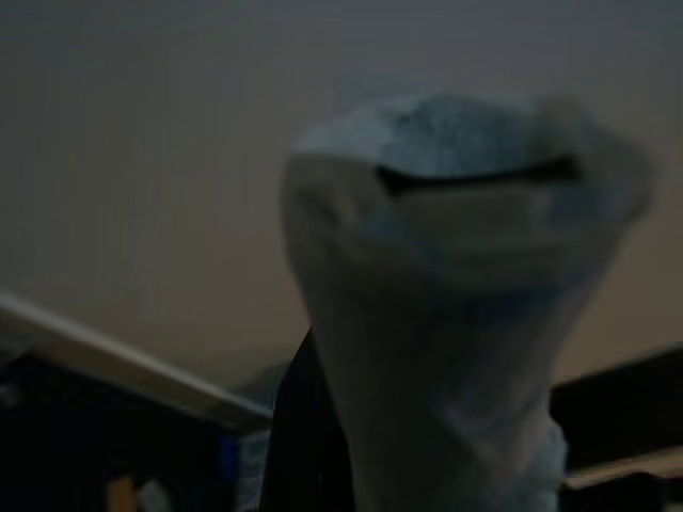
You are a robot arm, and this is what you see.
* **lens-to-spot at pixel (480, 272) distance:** 4.3 inches
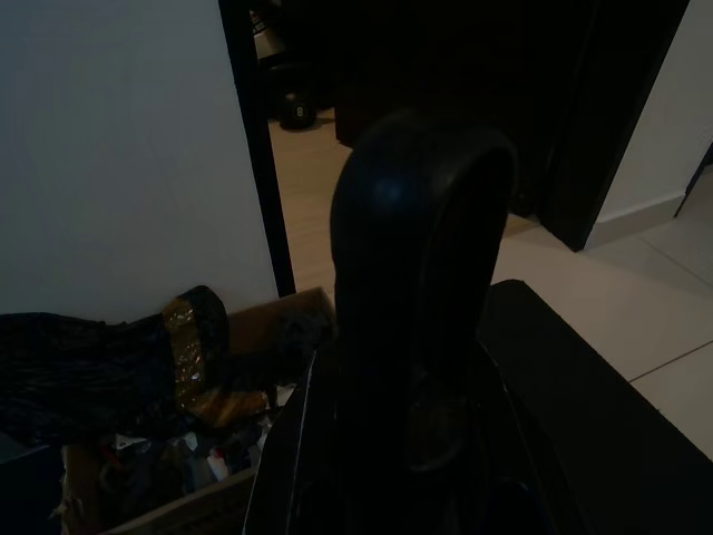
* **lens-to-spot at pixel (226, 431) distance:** 19.3 inches
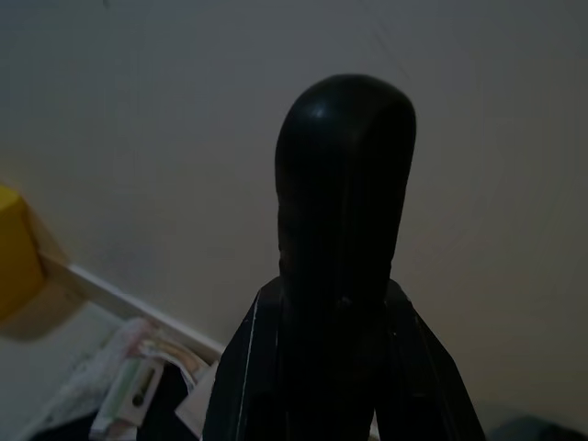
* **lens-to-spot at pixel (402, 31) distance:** 9.6 inches
